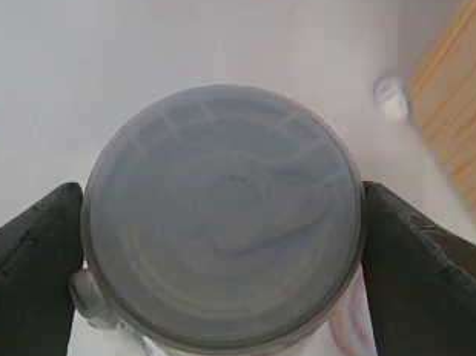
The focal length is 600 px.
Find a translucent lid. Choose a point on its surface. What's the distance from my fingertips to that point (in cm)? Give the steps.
Where the fingertips would meet: pixel (221, 201), depth ≈ 14.9 cm
Translucent lid: pixel (223, 203), depth ≈ 13.3 cm
Forward = object depth - fingertip depth = 13.3 - 14.9 = -1.6 cm
Right of the fingertips ≈ 0.1 cm
Down from the fingertips ≈ -0.2 cm
Distance = √(forward² + right² + down²) = √((-1.6)² + 0.1² + (-0.2)²) = 1.6 cm
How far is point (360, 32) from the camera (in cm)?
52.1
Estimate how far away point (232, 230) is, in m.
0.131
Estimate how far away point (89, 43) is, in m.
0.512
